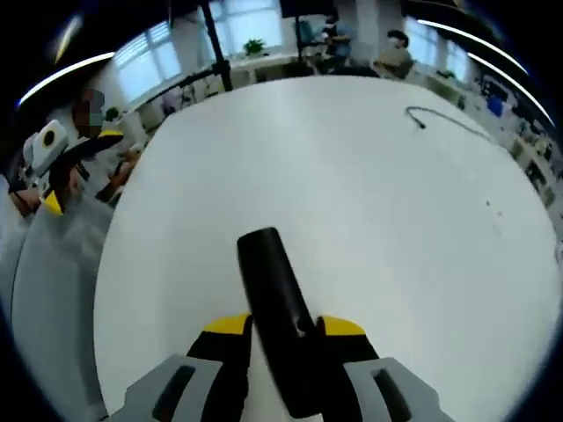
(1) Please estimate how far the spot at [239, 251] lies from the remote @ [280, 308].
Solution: 6.1 cm
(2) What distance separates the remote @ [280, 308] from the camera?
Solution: 12.0 cm
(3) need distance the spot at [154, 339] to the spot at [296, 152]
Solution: 27.7 cm
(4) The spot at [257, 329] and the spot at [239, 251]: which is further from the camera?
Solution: the spot at [239, 251]
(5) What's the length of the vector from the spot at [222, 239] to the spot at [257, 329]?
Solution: 9.2 cm
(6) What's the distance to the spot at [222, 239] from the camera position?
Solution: 17.5 cm
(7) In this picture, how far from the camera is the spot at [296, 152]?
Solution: 23.8 cm
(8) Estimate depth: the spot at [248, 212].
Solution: 19.0 cm
